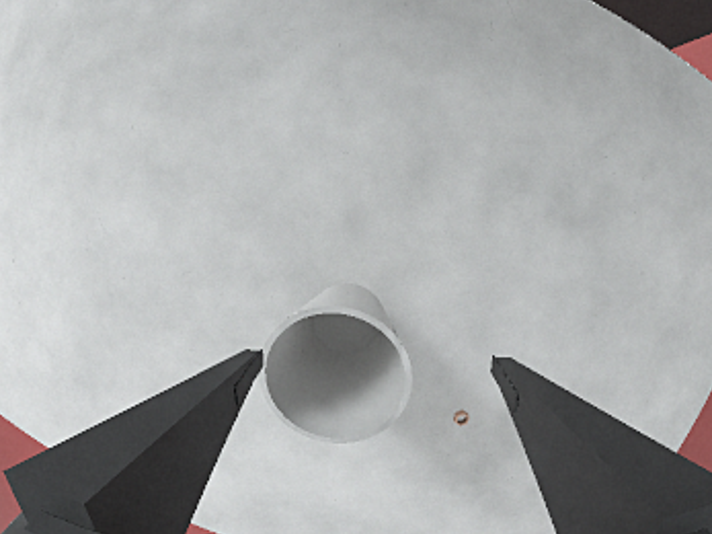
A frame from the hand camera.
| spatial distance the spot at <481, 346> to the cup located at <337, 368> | 0.10 metres |
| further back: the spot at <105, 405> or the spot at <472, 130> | the spot at <105, 405> |
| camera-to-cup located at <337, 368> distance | 0.25 metres |
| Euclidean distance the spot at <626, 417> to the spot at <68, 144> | 0.48 metres |
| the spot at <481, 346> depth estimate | 0.26 metres |
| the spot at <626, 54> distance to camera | 0.22 metres |
